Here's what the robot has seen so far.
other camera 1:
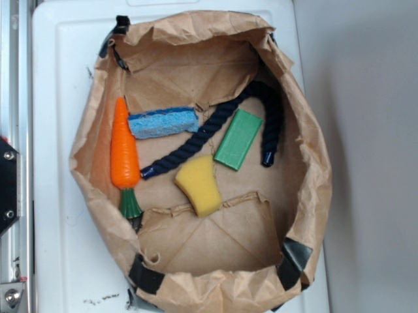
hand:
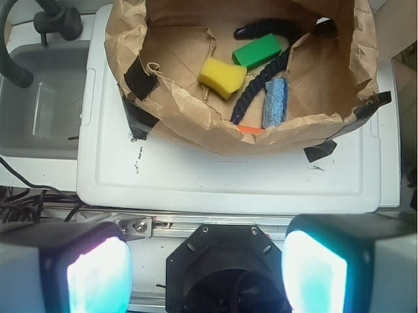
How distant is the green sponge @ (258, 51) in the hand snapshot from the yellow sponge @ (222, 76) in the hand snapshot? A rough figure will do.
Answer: The distance from the yellow sponge @ (222, 76) in the hand snapshot to the green sponge @ (258, 51) in the hand snapshot is 7cm.
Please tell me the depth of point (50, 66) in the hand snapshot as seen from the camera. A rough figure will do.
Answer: Point (50, 66) in the hand snapshot sits 36cm from the camera.
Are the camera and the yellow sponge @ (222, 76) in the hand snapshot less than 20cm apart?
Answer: No.
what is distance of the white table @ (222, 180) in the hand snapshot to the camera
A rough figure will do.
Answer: The distance between the camera and the white table @ (222, 180) in the hand snapshot comes out to 28cm.
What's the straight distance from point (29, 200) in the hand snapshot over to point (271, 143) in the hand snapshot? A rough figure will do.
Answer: From point (29, 200) in the hand snapshot to point (271, 143) in the hand snapshot it is 34cm.
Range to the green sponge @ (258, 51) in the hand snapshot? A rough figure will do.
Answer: Measured from the camera, the green sponge @ (258, 51) in the hand snapshot is 28cm away.
